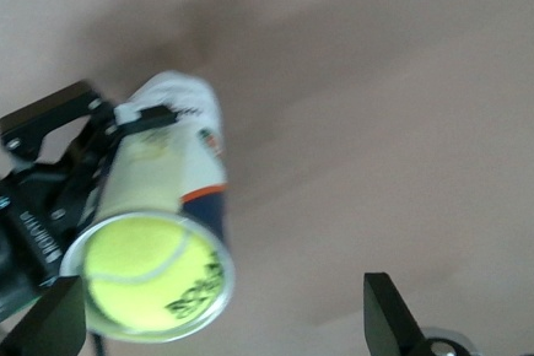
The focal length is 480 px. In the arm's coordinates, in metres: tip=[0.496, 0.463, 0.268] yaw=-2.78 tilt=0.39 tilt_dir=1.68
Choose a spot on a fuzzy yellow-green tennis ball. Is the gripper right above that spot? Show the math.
Fuzzy yellow-green tennis ball: at (152, 274)
Spot straight below the gripper: (270, 30)
Gap right in the image ≈ -0.039 m
Gap up in the image ≈ -0.038 m
Image right, in the arm's axes = (cos(yaw), sin(yaw)) = (cos(-2.78), sin(-2.78)) = (-0.935, -0.354)
Image up, in the arm's axes = (-sin(yaw), cos(yaw)) = (0.354, -0.935)
Move = gap right × image right + gap up × image up = -0.039 × (-0.935, -0.354) + (-0.038) × (0.354, -0.935) = (0.023, 0.049) m
Goal = tip + move = (0.496, 0.463) + (0.023, 0.049) = (0.519, 0.512) m
Length of the move = √(0.023² + 0.049²) = 0.054 m
Lined up (within 0.02 m)? 0.054 ≥ 0.02, so no
